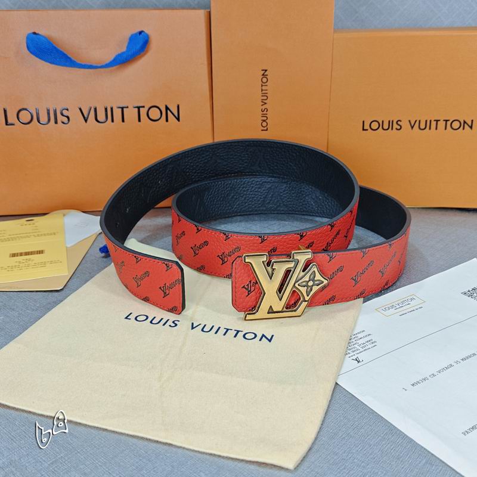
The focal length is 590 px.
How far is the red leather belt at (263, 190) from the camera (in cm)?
48.5
